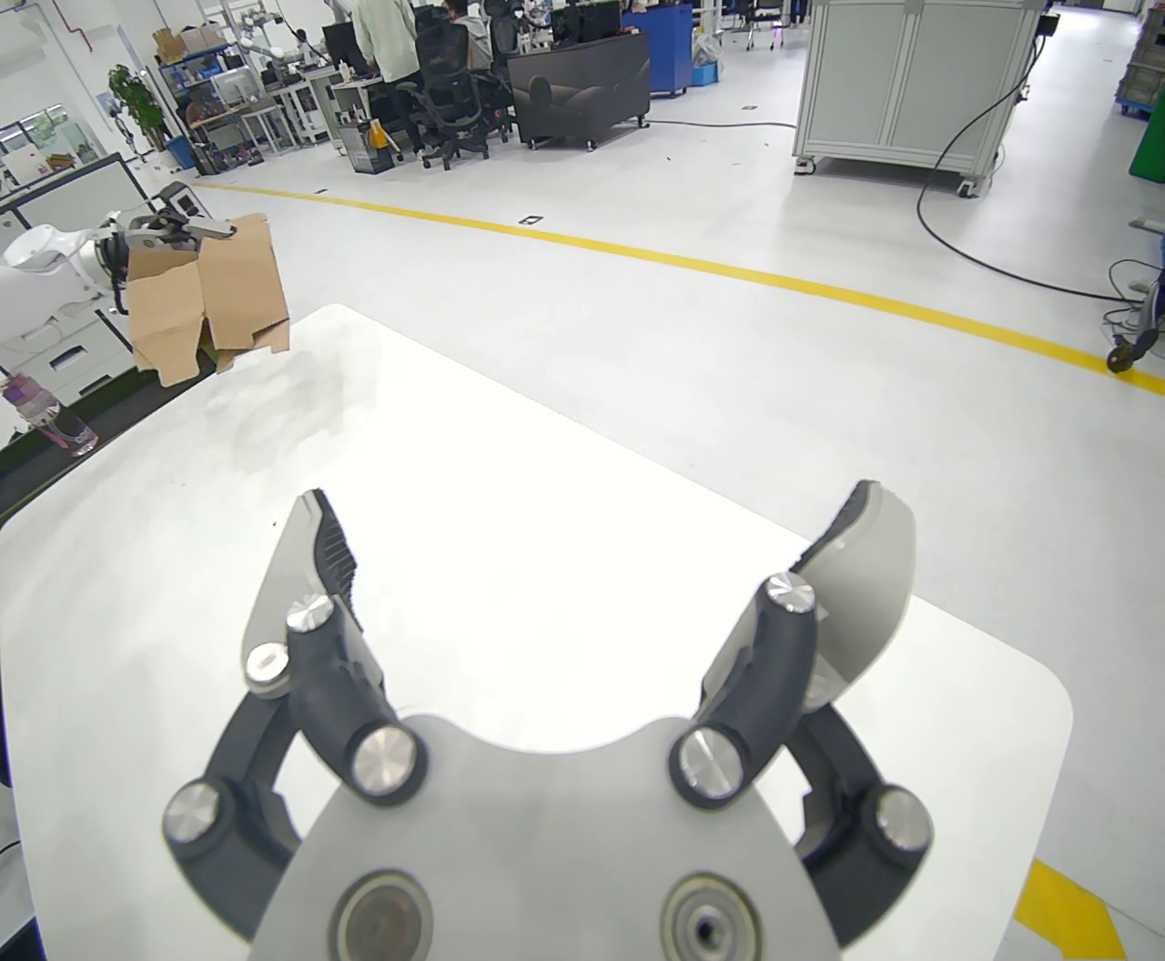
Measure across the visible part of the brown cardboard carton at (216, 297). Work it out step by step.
True span ≈ 17.0 cm
Opposite edges: (129, 320), (279, 281)
Apparent span = √((279 − 129)² + (320 − 281)²) = 155 px
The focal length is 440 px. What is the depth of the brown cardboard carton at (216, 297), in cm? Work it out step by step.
Distance from the camera = focal length × true span / apparent span = 440 × 17.0 / 155 = 48.3 cm
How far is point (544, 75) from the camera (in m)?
2.765
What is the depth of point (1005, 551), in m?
0.892
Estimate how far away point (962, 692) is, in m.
0.258
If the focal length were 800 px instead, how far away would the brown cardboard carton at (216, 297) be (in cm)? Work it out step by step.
Distance from the camera = focal length × true span / apparent span = 800 × 17.0 / 155 = 87.7 cm
